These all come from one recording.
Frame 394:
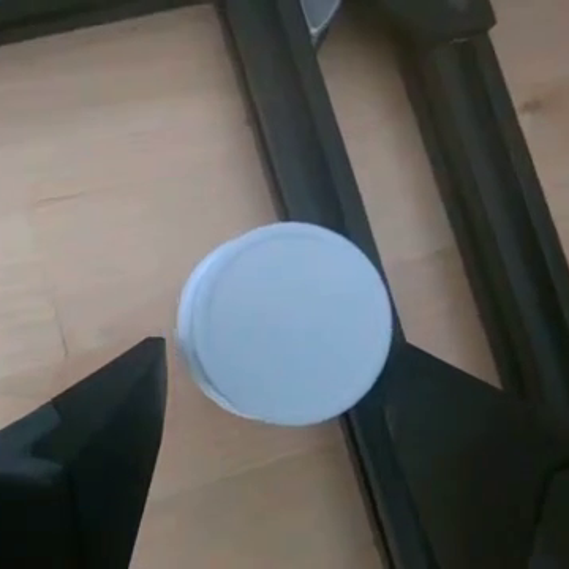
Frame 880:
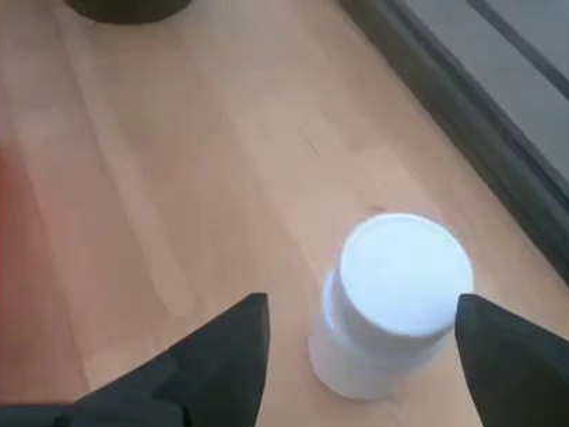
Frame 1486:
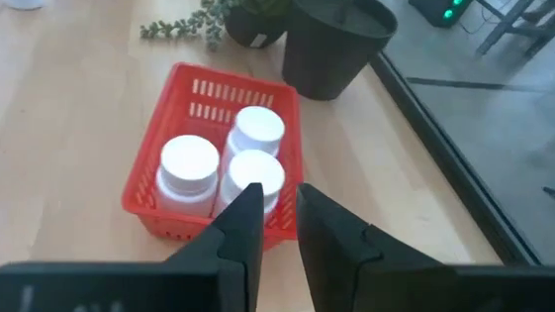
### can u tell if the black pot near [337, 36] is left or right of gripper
Right

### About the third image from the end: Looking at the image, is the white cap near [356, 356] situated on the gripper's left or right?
Right

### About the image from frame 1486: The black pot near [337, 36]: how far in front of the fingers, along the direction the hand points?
Approximately 9 in

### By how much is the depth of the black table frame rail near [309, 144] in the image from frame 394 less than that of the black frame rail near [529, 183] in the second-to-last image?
2 in

